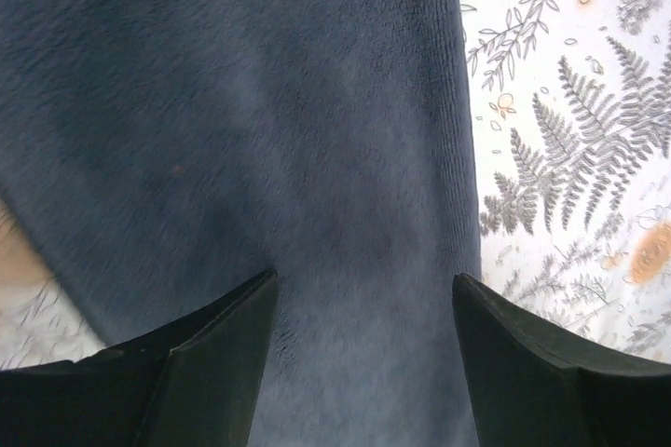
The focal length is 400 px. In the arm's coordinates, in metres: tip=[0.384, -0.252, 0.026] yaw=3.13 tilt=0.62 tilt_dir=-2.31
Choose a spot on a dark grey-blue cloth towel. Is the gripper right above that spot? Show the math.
Dark grey-blue cloth towel: pixel (225, 139)
Going straight down, the gripper lands at: (341, 253)
Gap right in the picture ≈ -0.040 m
Gap up in the picture ≈ 0.051 m
Picture right, in the arm's axes = (cos(yaw), sin(yaw)) = (cos(3.13), sin(3.13)) = (-1.000, 0.012)
Picture up, in the arm's axes = (-sin(yaw), cos(yaw)) = (-0.012, -1.000)
Move = gap right · picture right + gap up · picture up = -0.040 · (-1.000, 0.012) + 0.051 · (-0.012, -1.000) = (0.039, -0.051) m
Target = tip + move = (0.384, -0.252) + (0.039, -0.051) = (0.423, -0.303) m
Length of the move = √(0.039² + (-0.051)²) = 0.064 m
Lined up (within 0.02 m)? 0.064 ≥ 0.02, so no
